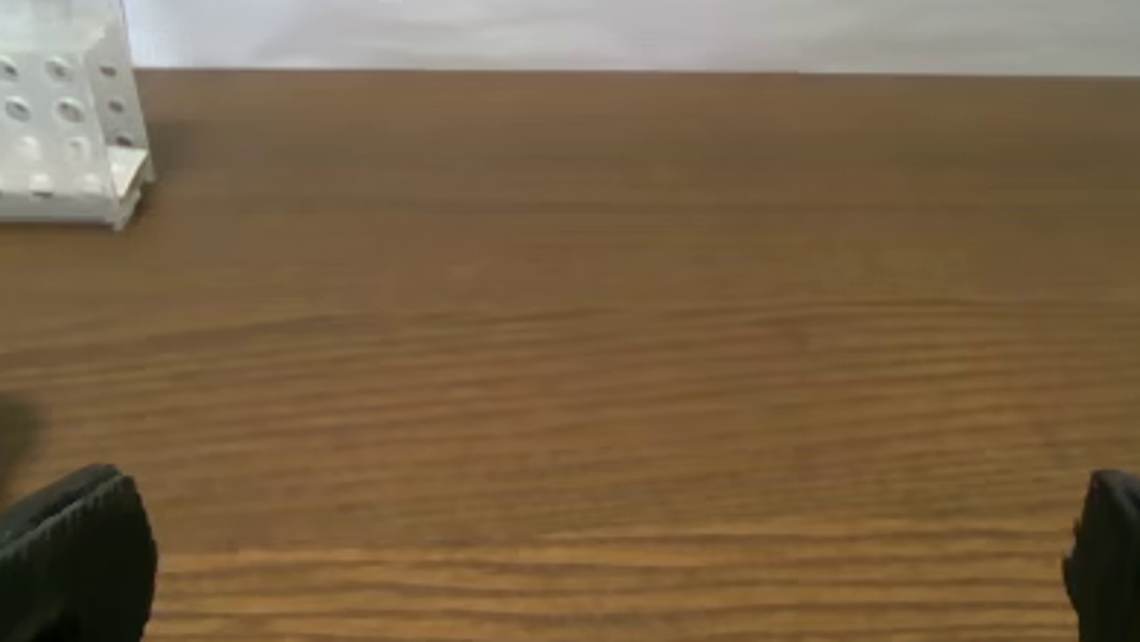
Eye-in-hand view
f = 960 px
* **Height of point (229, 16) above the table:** 3.7 cm
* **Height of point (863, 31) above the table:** 3.2 cm
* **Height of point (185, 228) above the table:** 0.0 cm
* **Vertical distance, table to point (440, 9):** 4.3 cm
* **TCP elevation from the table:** 17.5 cm
